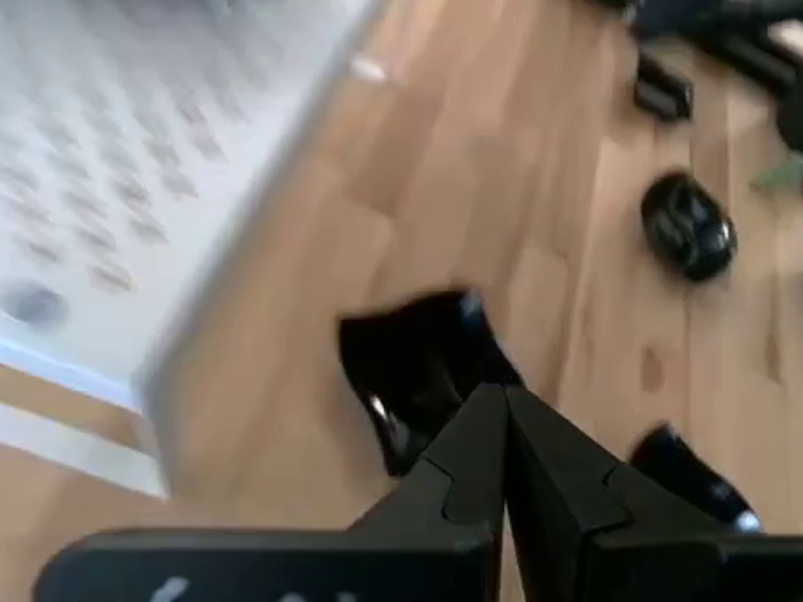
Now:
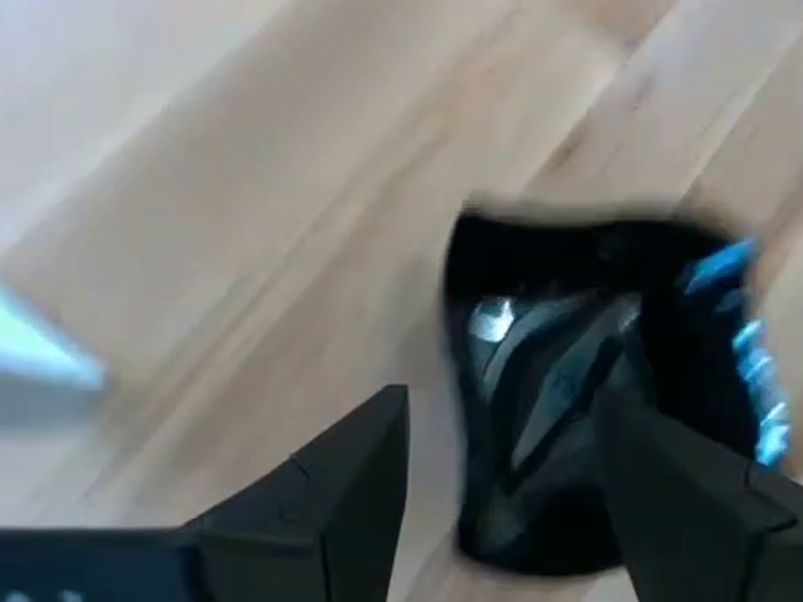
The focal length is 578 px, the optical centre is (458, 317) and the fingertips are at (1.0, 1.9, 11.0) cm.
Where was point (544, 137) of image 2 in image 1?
[364, 273]
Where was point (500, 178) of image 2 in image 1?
[346, 300]
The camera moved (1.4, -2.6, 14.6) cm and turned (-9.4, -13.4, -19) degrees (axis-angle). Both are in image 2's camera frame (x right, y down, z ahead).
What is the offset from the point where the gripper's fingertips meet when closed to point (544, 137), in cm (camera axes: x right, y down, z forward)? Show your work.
In image 1: (364, 273)
Lens distortion: small
With the camera's turn undone = (364, 273) rotated by (9.4, 13.4, 19) degrees = (533, 171)
Parallax in y = 171 - 137 = 34 px
Pixels from centre = 171 - 317 = -146 px
Depth = (focal length * move down - pixels from centre * move ahead) / parallax = (578 * (-2.6) - (-146) * 14.6) / 34 = (-1502.8 - (-2131.6)) / 34 = 628.8 / 34 = 18.5 cm
Right of the camera = (x - centre x) * depth / focal length = (544 - 458) * 18.5 / 578 = 2.8 cm
Down from the camera = (y - centre y) * depth / focal length = (137 - 317) * 18.5 / 578 = -5.8 cm
From the fingertips = (right, down, depth) - fingertips = (2.8, -5.8, 18.5) - (1.0, 1.9, 11.0) = (1.8, -7.7, 7.5) cm
Would closing now pinch that exact spot? no
